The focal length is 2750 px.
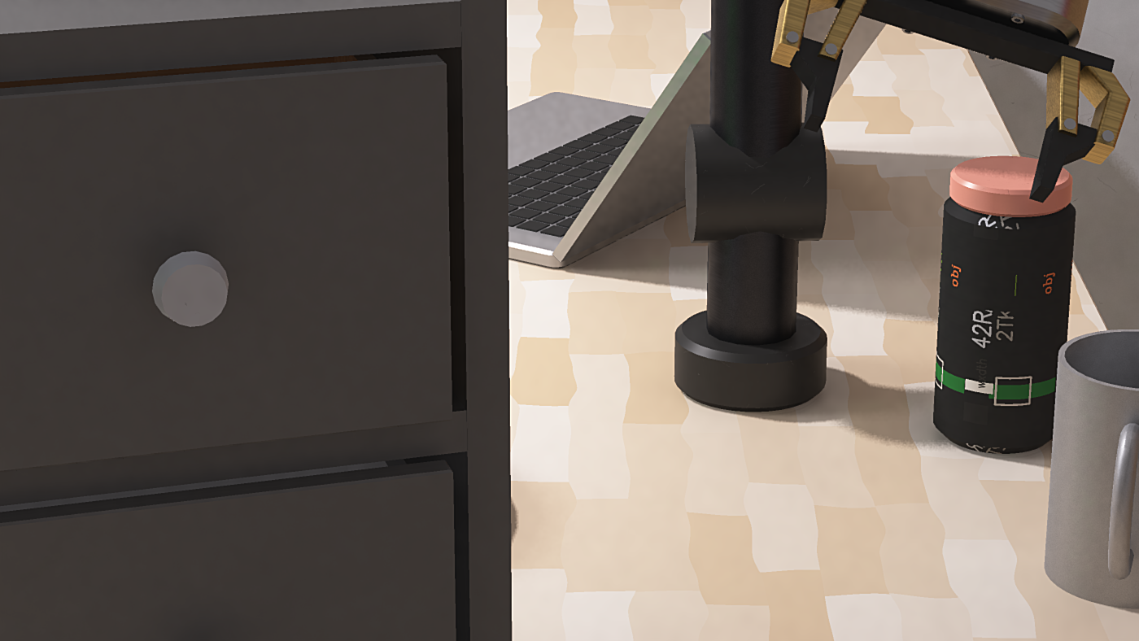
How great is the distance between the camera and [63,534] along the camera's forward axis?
1.040 m

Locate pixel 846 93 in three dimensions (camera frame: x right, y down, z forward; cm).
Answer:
(21.9, -18.0, 217.3)

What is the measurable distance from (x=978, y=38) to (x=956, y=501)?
0.455m

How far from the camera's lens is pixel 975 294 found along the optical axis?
147.1 cm

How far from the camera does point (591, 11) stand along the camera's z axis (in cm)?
241.6

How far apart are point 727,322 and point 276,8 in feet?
1.941

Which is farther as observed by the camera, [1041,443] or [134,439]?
[1041,443]

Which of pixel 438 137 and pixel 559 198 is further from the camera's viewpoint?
pixel 559 198

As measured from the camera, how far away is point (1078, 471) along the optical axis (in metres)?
1.320

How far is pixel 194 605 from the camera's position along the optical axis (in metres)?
1.066

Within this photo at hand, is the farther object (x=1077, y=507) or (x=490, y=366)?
(x=1077, y=507)

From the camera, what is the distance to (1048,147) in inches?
40.38

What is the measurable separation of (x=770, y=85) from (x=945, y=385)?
0.190 meters

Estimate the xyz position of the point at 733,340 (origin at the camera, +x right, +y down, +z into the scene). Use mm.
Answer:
(93, 11, 1562)

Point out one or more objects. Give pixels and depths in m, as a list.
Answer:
- jar (1001, 305): 1.467 m

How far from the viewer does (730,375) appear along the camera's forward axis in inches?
61.00

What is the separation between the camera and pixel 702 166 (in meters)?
1.519

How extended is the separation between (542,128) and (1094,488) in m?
0.805
